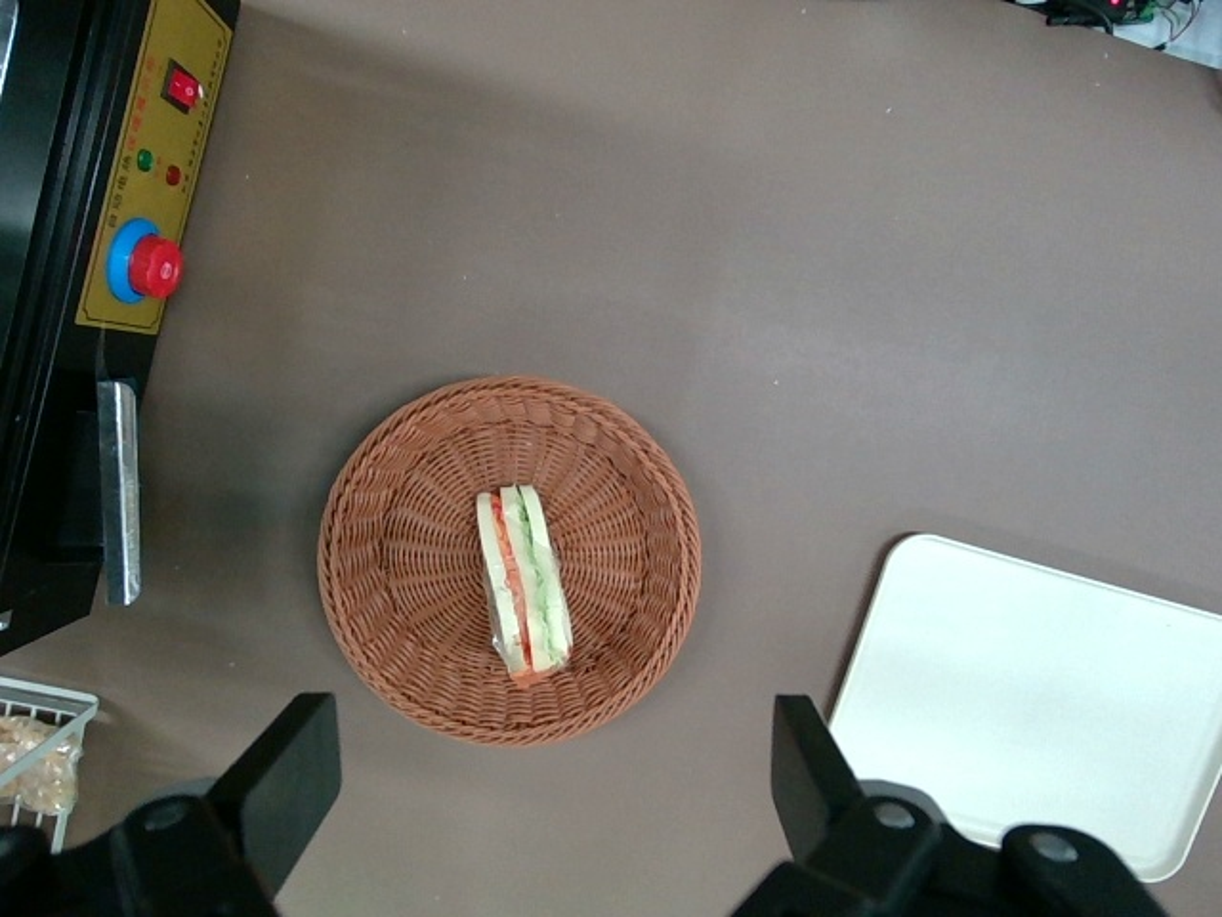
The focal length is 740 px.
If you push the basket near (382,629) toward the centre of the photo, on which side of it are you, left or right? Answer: left
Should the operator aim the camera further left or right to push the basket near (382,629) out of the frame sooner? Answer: right
